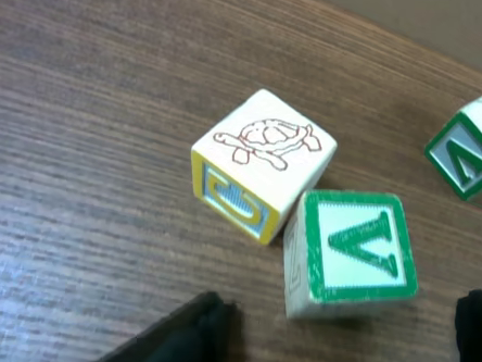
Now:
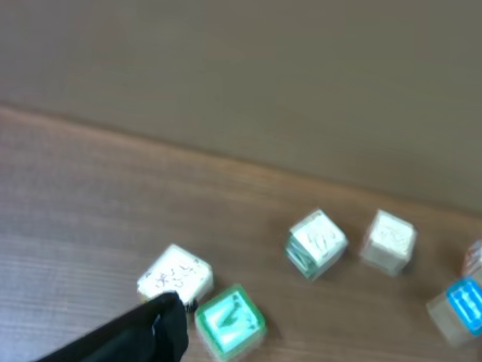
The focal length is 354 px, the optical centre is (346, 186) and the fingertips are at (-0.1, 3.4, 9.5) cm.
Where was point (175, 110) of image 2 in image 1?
out of view
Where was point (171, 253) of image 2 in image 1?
[261, 103]
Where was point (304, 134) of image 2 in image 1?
out of view
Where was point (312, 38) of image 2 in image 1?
out of view
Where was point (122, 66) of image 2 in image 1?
out of view
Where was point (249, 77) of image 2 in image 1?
out of view
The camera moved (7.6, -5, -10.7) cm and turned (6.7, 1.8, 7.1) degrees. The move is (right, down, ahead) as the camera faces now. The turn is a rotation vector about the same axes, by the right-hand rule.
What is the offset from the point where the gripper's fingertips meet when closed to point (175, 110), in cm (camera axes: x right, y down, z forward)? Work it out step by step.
Same point in image 1: out of view, so can't triangulate
Depth by eye ~ 27.2 cm
Right of the camera = (x - centre x) * depth / focal length = (175 - 346) * 27.2 / 354 = -13.1 cm
Down from the camera = (y - centre y) * depth / focal length = (110 - 186) * 27.2 / 354 = -5.8 cm
From the fingertips = (right, down, depth) - fingertips = (-13.1, -5.8, 27.2) - (-0.1, 3.4, 9.5) = (-13.0, -9.2, 17.7) cm
If I closed now, would that point be between the fingertips? no
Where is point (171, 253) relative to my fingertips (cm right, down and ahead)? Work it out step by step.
Same point in image 1: (261, 103)
Lens distortion: small
Without the rotation = (261, 103) rotated by (-6.7, -1.8, -7.1) degrees = (244, 157)
Parallax in y = 157 - 253 = -96 px
Pixels from centre = 157 - 186 = -29 px
Depth = (focal length * move down - pixels from centre * move ahead) / parallax = (354 * (-5) - (-29) * (-10.7)) / (-96) = (-1770 - 310.3) / (-96) = -2080.3 / (-96) = 21.7 cm
Right of the camera = (x - centre x) * depth / focal length = (171 - 346) * 21.7 / 354 = -10.7 cm
Down from the camera = (y - centre y) * depth / focal length = (253 - 186) * 21.7 / 354 = 4.1 cm
From the fingertips = (right, down, depth) - fingertips = (-10.7, 4.1, 21.7) - (-0.1, 3.4, 9.5) = (-10.6, 0.7, 12.2) cm
If I closed now, would that point be between the fingertips? no
